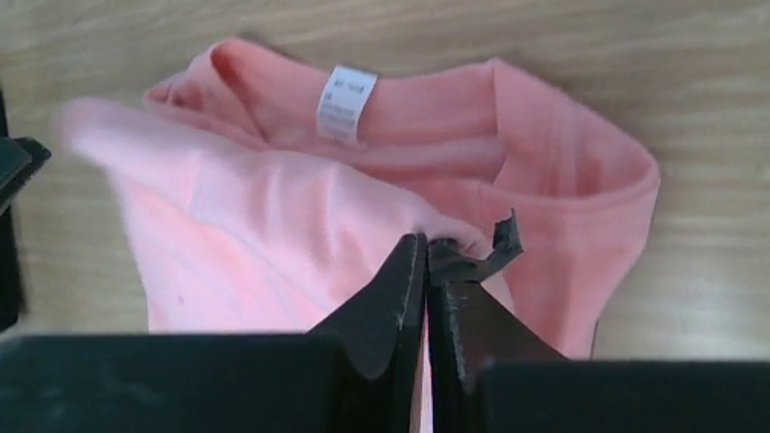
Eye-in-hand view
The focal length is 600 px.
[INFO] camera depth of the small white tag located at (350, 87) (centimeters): 26.3
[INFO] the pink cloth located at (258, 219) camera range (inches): 8.2
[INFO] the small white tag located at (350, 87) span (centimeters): 3.2
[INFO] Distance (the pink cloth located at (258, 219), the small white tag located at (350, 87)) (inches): 3.2
